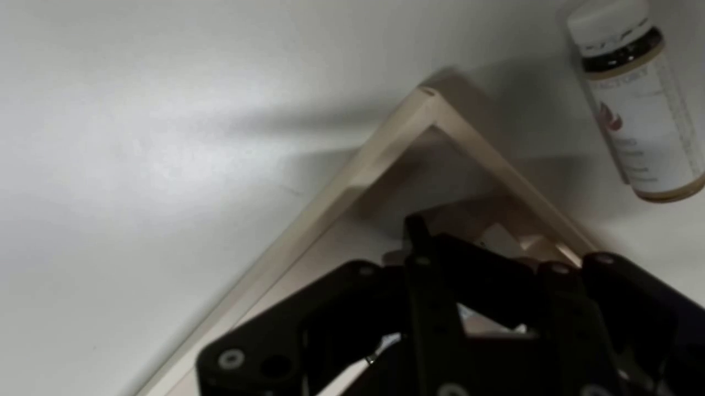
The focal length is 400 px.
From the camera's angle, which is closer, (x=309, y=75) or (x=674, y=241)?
(x=309, y=75)

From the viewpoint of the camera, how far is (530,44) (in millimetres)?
148

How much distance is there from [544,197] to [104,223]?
17.9cm

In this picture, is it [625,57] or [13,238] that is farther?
[13,238]

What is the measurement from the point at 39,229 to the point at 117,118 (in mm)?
59

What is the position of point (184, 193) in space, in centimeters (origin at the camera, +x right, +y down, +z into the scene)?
(-6.8, -0.2, 16.1)

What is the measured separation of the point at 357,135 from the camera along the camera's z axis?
15.6 cm

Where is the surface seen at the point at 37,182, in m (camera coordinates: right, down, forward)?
(-0.122, -0.007, 0.156)

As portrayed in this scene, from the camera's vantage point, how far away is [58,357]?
0.187m

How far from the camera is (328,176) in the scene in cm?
16.2

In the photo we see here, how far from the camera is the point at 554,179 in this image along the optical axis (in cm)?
16.8

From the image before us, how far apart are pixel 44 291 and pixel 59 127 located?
7.5 centimetres

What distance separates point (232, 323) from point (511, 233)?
0.125 m

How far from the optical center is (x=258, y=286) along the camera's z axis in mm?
168

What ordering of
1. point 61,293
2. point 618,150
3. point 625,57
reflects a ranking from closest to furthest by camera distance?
point 625,57
point 618,150
point 61,293

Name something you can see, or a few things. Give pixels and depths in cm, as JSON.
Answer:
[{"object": "bottle", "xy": [644, 121], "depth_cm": 13.8}]

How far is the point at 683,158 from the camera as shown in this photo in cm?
14.2

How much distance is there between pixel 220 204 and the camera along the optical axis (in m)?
0.163
